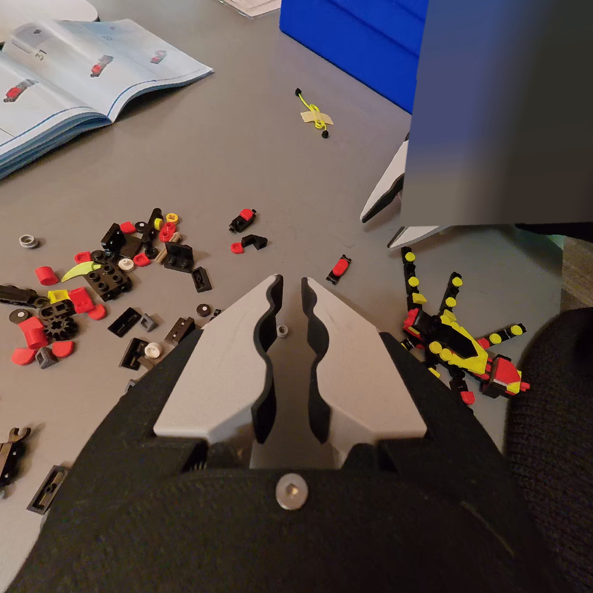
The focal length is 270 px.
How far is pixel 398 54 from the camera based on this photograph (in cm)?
32.5

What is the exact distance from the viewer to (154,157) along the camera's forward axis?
0.708ft

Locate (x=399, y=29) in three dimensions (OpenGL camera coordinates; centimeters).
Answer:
(11.2, 28.9, -30.8)

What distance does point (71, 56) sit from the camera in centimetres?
22.4

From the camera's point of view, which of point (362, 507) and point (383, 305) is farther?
point (383, 305)

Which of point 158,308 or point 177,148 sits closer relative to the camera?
point 158,308

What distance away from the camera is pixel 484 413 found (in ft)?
0.616

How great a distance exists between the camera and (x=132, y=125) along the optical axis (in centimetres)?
22.5

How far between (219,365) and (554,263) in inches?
14.66

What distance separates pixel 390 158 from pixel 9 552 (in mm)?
386

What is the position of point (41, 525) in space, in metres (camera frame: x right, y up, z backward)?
(-0.104, -0.094, -0.108)

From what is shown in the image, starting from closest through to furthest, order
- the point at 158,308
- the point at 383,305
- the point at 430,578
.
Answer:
the point at 430,578
the point at 158,308
the point at 383,305

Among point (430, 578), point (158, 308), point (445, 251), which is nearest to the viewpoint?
point (430, 578)

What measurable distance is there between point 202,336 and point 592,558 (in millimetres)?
219

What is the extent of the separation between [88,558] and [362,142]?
1.145 ft

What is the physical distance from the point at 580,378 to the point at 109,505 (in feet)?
0.914

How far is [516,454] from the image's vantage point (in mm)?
172

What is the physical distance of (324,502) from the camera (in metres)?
0.048

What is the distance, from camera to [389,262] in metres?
0.232

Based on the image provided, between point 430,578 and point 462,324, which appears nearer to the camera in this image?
point 430,578

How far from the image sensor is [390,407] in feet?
0.226

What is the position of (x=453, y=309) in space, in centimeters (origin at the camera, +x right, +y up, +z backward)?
(13.0, -1.1, -22.6)

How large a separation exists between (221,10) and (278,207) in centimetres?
32.1
